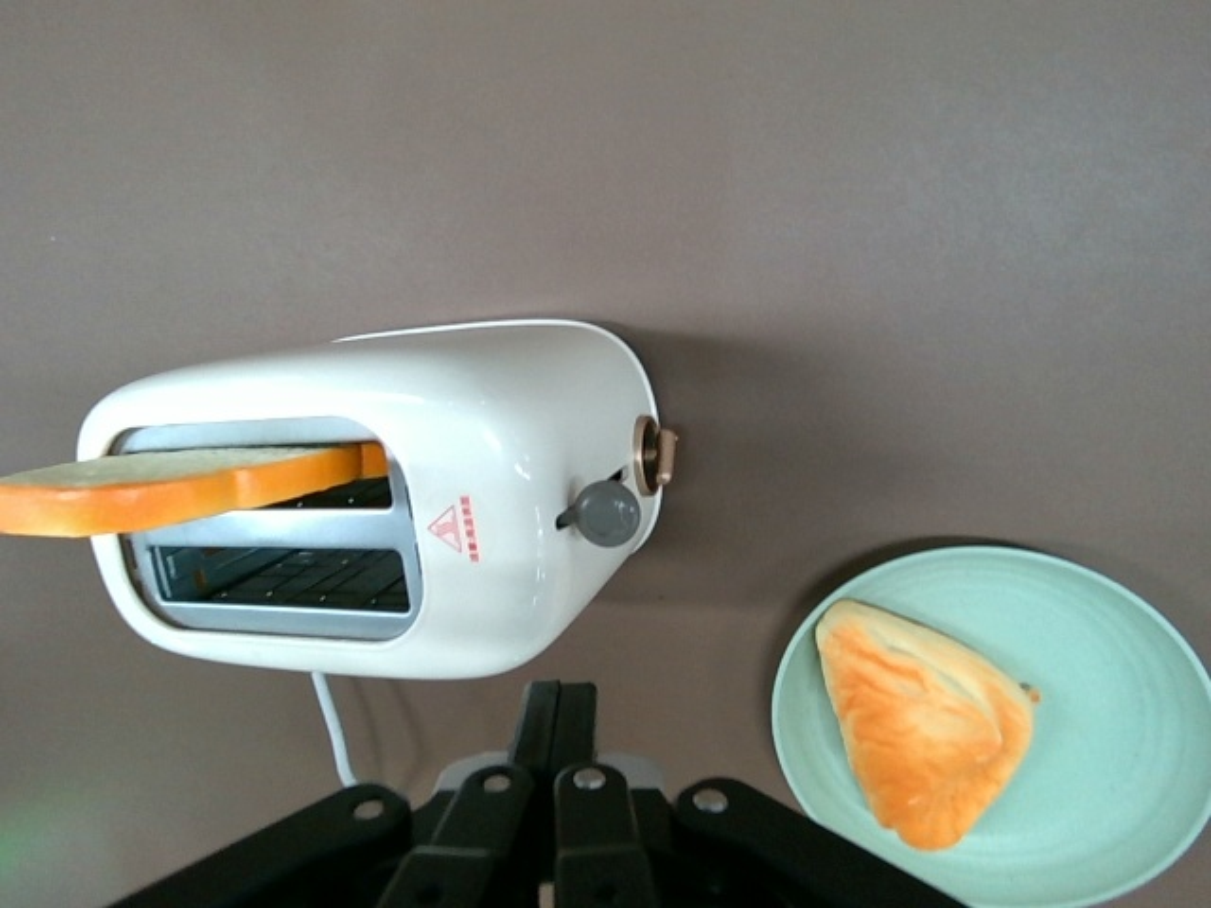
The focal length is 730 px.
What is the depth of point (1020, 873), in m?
0.374
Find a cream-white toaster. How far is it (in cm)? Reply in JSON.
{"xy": [381, 500], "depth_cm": 27.9}
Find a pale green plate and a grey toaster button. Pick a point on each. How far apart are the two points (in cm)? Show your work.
Pale green plate: pixel (1136, 646), depth ≈ 33.4 cm
Grey toaster button: pixel (606, 513), depth ≈ 25.6 cm
Gap across the image ≈ 25.3 cm
Depth gap = 33.4 − 25.6 = 7.8 cm
Distance = √(gap across the image² + depth gap²) = √(25.3² + 7.8²) = 26.5 cm
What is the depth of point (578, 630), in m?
0.437
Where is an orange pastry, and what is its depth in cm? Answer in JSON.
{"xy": [928, 727], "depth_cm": 33.5}
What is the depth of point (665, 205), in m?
0.365
